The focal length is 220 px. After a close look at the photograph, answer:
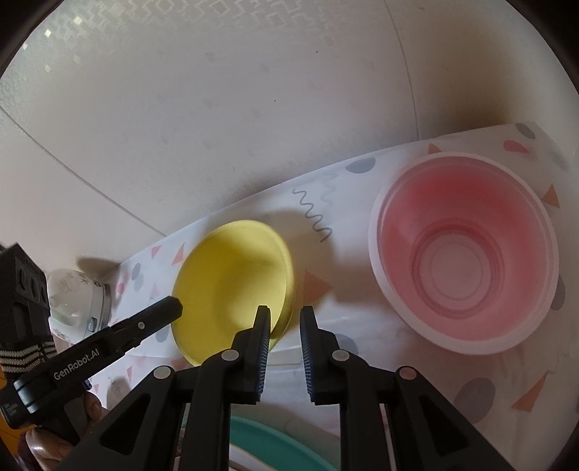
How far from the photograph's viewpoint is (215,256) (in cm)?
17.6

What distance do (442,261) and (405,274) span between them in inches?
1.04

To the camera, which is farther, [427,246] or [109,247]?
[109,247]

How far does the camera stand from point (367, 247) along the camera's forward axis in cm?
14.4

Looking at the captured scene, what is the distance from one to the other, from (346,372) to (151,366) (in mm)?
228

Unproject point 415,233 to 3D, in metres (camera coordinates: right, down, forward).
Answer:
(0.081, -0.012, 0.121)

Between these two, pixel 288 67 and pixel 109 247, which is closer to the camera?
pixel 288 67

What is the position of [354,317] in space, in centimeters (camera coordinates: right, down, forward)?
(4.3, 4.0, 12.8)

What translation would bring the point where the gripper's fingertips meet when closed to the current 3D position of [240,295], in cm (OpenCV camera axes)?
(-3.6, -0.3, 4.1)

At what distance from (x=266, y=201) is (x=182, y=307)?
124 millimetres

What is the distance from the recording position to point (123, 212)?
25.1 centimetres

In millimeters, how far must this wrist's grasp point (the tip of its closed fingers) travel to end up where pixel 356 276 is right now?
51

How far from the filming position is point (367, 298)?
12.9 cm

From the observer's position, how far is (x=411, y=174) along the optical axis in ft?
0.321

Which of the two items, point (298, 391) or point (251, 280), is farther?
point (251, 280)

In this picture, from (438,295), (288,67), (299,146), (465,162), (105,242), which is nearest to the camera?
(465,162)

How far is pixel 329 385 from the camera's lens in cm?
6.7

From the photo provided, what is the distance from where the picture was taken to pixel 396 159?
0.161 meters

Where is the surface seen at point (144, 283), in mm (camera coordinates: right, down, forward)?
(-195, 43, 263)

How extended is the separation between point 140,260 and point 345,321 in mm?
316

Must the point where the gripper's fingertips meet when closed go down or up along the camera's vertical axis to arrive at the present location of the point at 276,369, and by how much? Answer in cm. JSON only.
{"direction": "down", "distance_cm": 4.2}

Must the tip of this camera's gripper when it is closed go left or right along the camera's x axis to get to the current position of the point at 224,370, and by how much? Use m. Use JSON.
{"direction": "left", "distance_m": 0.022}

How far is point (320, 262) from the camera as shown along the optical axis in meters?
0.156

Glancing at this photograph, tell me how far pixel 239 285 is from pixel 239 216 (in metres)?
0.080

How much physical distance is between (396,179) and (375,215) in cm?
2.5

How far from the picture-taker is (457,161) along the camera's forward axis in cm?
8.8

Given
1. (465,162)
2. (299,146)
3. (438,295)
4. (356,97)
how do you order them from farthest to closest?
1. (299,146)
2. (356,97)
3. (438,295)
4. (465,162)
